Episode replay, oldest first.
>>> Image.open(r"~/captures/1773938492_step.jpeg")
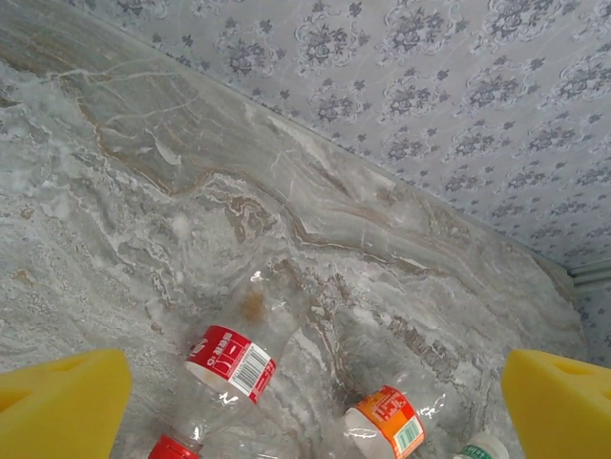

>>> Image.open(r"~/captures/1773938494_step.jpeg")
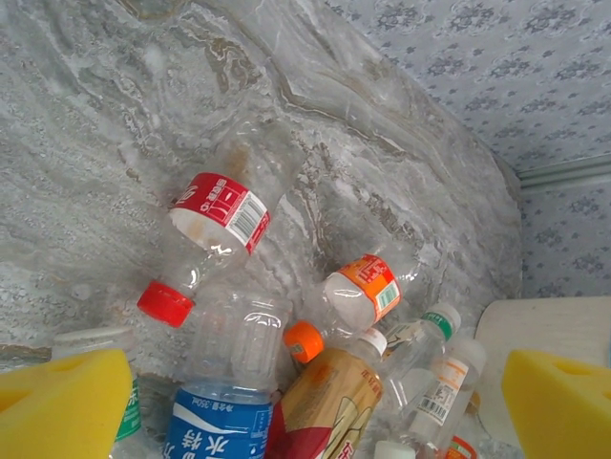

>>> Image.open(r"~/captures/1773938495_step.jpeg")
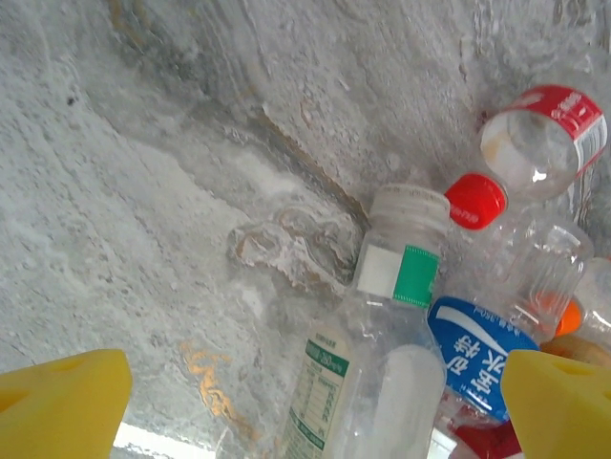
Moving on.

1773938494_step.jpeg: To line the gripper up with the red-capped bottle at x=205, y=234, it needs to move 0.07 m left.
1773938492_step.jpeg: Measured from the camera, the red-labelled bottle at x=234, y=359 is 0.26 m away.
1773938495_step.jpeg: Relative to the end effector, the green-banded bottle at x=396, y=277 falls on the right.
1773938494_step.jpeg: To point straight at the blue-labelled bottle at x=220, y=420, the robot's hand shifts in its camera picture down.
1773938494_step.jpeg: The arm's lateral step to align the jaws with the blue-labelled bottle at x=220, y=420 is 0.06 m left.
